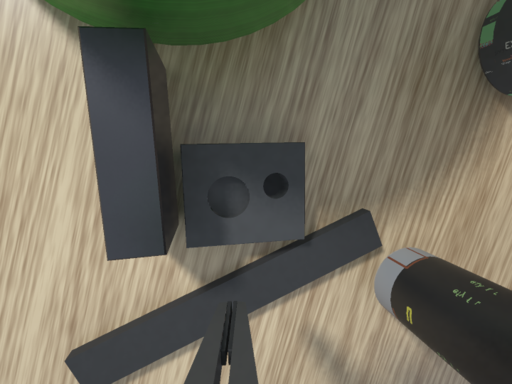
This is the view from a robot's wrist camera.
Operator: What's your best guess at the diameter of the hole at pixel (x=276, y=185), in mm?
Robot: ~16mm.
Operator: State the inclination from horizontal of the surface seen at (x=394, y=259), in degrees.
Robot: ~90°.
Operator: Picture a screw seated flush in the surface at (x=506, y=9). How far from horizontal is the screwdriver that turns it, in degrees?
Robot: ~1°.
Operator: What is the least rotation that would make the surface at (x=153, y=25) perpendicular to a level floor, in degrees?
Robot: ~1°.
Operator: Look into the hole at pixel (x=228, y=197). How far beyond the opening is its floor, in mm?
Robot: ~6mm.
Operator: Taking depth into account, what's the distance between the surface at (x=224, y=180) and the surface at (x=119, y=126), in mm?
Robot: ~69mm.
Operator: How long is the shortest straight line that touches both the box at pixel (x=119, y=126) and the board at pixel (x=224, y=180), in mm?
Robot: ~5mm.
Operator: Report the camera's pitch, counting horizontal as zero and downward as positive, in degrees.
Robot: ~77°.
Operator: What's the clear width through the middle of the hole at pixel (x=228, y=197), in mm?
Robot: ~25mm.
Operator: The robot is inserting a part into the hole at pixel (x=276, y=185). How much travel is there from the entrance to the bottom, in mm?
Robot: ~15mm.
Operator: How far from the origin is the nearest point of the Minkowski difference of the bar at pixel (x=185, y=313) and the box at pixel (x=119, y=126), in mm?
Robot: ~47mm.
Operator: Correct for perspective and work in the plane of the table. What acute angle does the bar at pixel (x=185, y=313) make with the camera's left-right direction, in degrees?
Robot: ~24°.
